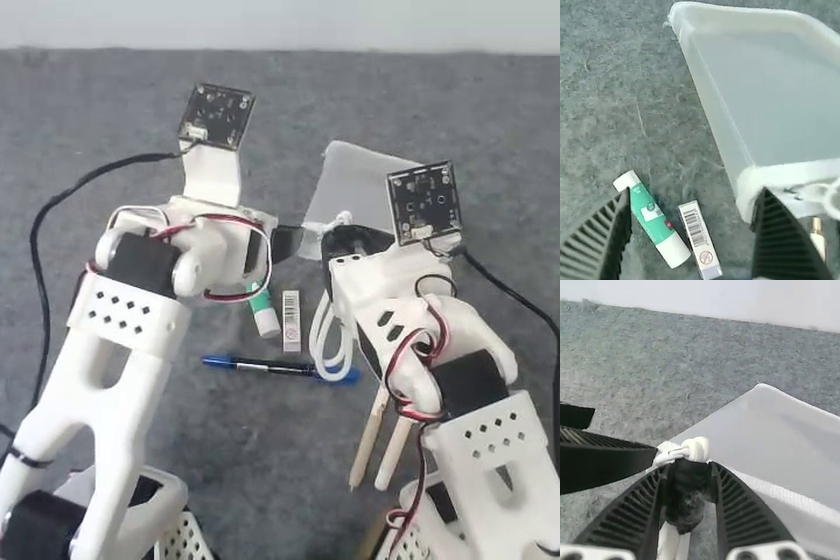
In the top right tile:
How wide is the small barcoded box located at (699,233) where the fingers would close on it (inches)? Answer: Looks like 0.6 inches.
Actual length of the small barcoded box located at (699,233), please. Answer in inches. Answer: Approximately 2.4 inches.
Between the green-and-white glue stick located at (652,218) and the small barcoded box located at (699,233), how far is it (inches)? Answer: Approximately 1.5 inches.
Depth reading at the small barcoded box located at (699,233) (inches)? Answer: Approximately 9.5 inches.
